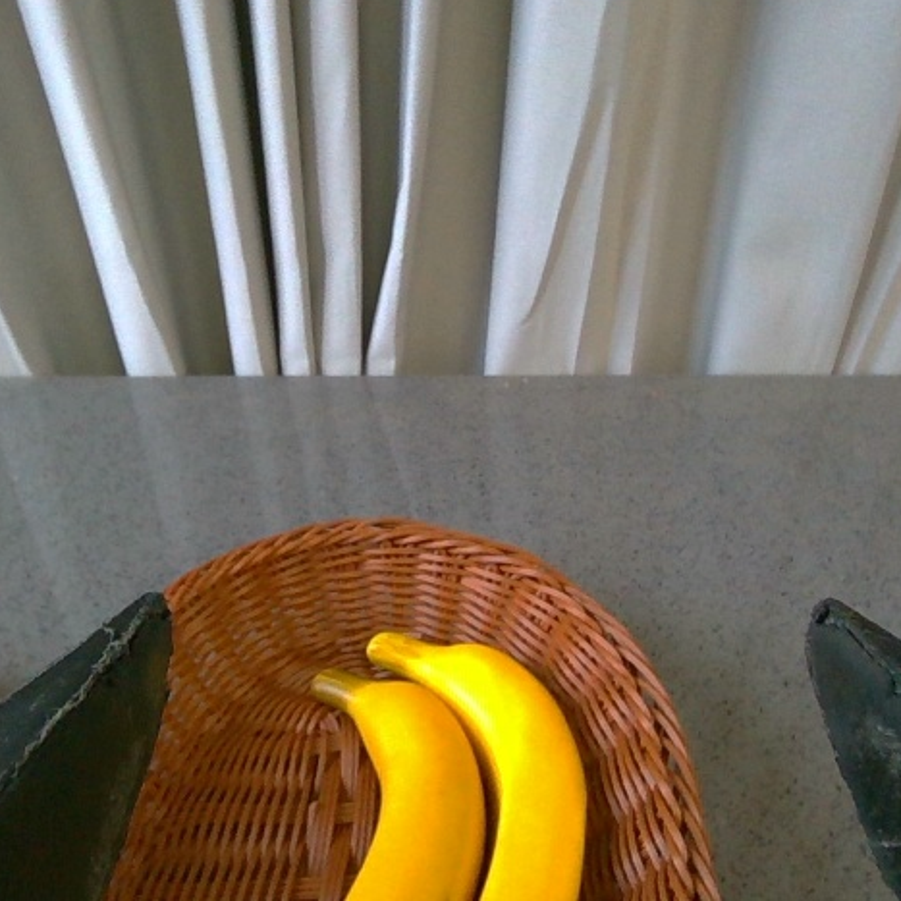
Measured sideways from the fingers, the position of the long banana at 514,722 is 0.025 m right.
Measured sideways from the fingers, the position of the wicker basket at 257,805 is 0.078 m left.
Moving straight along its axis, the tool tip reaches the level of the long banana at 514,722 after 0.123 m.
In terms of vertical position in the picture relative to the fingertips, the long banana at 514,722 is further down.
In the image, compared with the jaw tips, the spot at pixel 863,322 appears higher.
